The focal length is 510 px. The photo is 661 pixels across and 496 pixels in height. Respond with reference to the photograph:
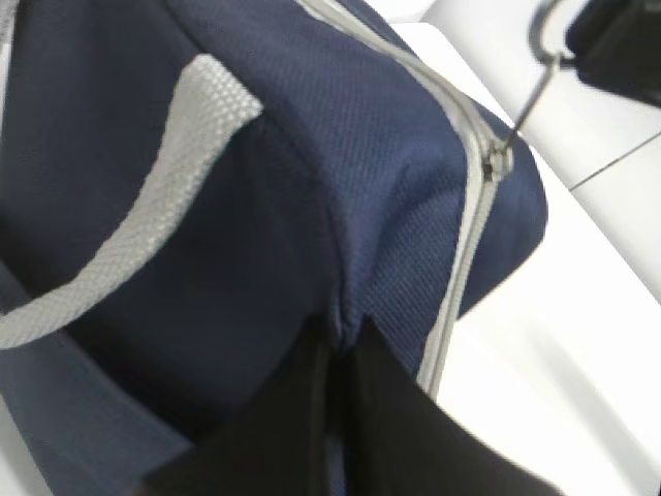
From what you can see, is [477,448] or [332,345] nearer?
[477,448]

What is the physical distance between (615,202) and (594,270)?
0.435 feet

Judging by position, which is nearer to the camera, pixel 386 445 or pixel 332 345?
pixel 386 445

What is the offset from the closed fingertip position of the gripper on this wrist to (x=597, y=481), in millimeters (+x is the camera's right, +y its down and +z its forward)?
(229, 184, 323)

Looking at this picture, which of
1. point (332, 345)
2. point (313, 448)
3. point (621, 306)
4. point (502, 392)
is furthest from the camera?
point (621, 306)

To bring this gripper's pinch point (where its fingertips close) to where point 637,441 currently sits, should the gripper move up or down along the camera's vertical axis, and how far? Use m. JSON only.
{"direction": "down", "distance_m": 0.172}

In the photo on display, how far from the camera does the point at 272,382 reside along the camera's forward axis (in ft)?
0.280

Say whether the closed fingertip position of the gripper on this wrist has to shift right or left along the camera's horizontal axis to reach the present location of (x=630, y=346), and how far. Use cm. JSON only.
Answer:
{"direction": "right", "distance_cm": 33.3}

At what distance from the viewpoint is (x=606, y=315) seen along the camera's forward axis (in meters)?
0.581

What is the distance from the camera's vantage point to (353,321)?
0.353 feet

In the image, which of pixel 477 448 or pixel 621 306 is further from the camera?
pixel 621 306

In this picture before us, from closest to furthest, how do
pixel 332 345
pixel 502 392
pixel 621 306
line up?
pixel 332 345, pixel 502 392, pixel 621 306

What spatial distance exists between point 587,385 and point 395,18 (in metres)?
0.501

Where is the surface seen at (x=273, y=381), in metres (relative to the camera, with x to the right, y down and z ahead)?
(-0.010, 0.025, 0.086)

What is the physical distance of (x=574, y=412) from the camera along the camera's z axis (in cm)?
47.3

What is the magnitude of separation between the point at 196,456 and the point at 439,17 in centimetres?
77.6

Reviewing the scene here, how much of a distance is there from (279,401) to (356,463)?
0.75 inches

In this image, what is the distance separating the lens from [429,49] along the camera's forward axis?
2.273 ft

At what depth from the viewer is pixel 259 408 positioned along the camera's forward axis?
77 millimetres

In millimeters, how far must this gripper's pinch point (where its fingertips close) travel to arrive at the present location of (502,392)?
368

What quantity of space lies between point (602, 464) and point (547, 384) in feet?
0.260

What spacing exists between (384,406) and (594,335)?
0.551 meters

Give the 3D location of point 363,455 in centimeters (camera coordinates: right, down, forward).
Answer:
(0.5, 3.4, 7.8)

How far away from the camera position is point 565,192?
685mm

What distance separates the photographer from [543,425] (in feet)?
1.460

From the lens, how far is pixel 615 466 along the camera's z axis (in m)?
0.463

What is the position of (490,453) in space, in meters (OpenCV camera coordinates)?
(0.021, 0.029, 0.066)
